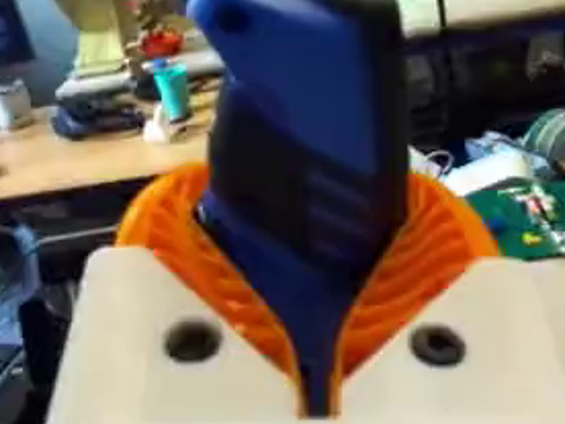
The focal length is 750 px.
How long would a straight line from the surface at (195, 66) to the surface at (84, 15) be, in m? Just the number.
0.479
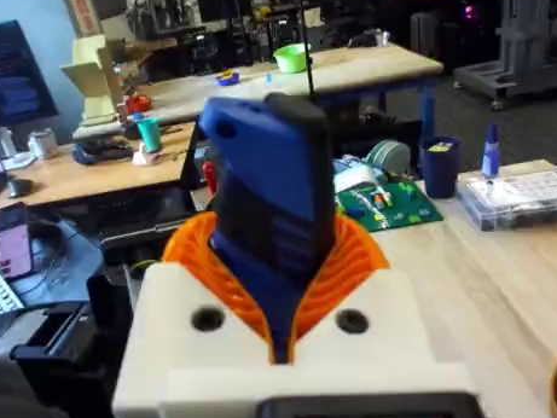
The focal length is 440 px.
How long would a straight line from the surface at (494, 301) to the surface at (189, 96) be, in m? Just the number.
2.039
